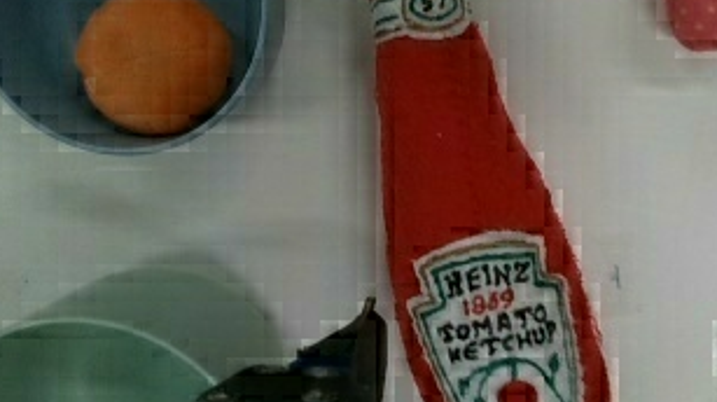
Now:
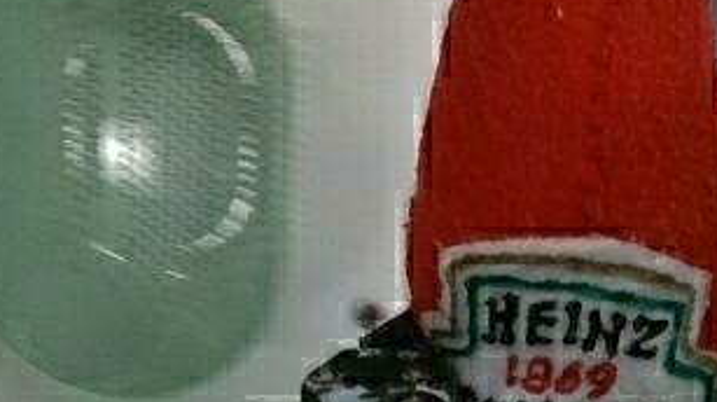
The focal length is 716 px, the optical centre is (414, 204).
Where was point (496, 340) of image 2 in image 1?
moved
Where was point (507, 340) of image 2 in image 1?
moved
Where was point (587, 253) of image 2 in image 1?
moved
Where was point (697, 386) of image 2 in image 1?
moved
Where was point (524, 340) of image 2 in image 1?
moved
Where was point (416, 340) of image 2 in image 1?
on the gripper
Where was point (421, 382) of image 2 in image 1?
on the gripper
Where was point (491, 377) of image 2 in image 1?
moved
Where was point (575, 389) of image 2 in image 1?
moved
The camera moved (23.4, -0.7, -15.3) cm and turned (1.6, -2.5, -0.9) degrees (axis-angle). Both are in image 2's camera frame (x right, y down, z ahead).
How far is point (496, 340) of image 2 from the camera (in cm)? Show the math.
Match in image 1: it moved, so can't triangulate
Estimated depth ≈ 12.7 cm
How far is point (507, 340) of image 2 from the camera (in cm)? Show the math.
Match in image 1: it moved, so can't triangulate
Estimated depth ≈ 12.7 cm
